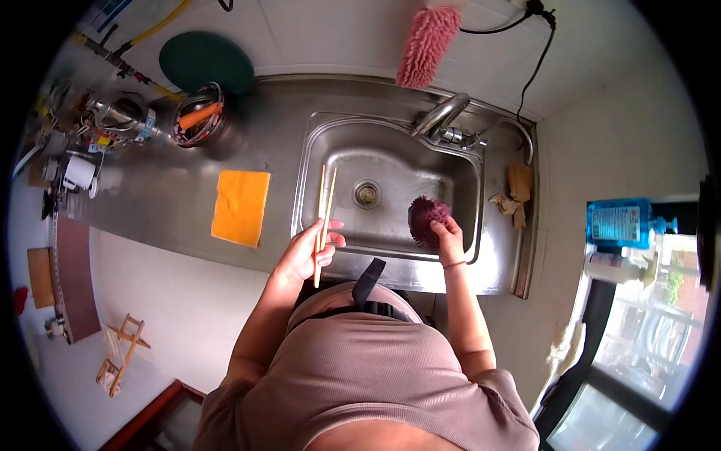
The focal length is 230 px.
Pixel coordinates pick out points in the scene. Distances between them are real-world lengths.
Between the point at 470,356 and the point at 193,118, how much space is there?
0.984m

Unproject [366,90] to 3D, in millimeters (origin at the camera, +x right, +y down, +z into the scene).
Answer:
(13, -467, 650)

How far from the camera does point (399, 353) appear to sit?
256 mm

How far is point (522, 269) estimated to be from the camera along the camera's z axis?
0.628 m

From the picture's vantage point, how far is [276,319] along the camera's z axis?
38.4cm

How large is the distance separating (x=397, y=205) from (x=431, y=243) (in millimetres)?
321

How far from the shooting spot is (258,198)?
614mm

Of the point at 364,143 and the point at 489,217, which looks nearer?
the point at 489,217

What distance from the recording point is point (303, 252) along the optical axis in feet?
1.363

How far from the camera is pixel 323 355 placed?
9.47 inches

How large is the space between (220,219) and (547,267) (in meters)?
1.020

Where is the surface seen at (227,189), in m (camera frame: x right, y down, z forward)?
(-0.413, -0.135, 0.611)

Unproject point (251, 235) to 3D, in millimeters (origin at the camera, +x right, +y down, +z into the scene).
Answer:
(-324, 4, 618)

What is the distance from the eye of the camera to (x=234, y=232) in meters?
0.615

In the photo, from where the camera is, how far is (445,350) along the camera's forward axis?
0.956ft

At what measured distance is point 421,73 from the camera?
1.339 feet

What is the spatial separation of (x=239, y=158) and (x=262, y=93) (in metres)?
0.237

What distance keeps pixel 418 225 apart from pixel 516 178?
39.4 centimetres

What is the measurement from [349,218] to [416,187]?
0.275m
